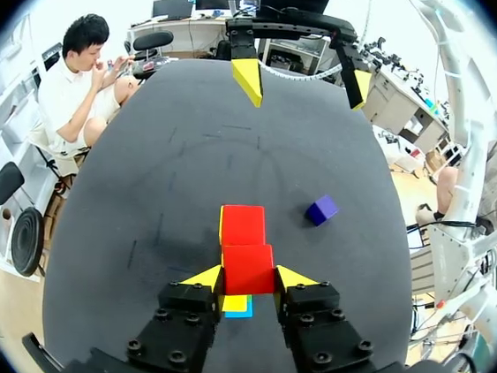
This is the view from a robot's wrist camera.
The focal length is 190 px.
I'm curious how wide the red cube @ (249,263) is. Round it. Say it as you would aloud.
one inch
Quick one: depth of the purple cube @ (323,209)? Round it. Say it as you would aloud.
ten inches
Would a ruler show the purple cube @ (323,209) as wider than 2.1 inches?
no
